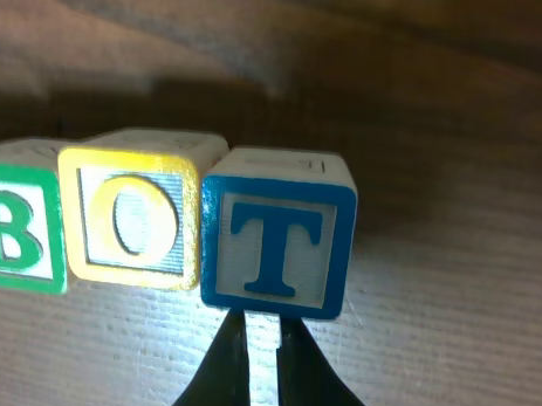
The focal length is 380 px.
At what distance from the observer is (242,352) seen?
7.5 cm

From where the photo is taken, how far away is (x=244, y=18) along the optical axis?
0.302 feet

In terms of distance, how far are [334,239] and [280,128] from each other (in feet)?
0.127

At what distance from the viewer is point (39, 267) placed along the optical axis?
0.083 metres

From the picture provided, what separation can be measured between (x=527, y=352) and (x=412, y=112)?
77mm

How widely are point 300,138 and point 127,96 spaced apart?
4.8cm

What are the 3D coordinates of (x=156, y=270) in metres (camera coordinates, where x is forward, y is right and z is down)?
(0.079, -0.024, 0.014)

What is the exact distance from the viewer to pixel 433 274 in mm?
107

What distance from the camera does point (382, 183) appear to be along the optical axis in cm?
10.1

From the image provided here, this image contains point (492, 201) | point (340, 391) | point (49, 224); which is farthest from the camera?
point (492, 201)

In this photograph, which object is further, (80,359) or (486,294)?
(80,359)

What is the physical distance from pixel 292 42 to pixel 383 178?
4.1 cm

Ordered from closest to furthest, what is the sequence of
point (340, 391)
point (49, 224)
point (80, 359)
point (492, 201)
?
point (340, 391), point (49, 224), point (492, 201), point (80, 359)

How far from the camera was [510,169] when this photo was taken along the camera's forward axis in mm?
97

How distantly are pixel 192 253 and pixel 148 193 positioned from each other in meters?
0.015

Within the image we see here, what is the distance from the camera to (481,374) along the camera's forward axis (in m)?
0.115

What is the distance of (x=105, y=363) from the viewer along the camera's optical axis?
0.129 m

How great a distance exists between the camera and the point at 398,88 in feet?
0.308

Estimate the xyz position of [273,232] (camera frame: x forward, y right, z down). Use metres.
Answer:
(0.072, 0.000, 0.006)

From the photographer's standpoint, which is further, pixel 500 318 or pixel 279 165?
pixel 500 318

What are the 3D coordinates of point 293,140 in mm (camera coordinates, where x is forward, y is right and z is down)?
(100, 6, -16)

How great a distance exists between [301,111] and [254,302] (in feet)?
0.162

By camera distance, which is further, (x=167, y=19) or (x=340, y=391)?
(x=167, y=19)
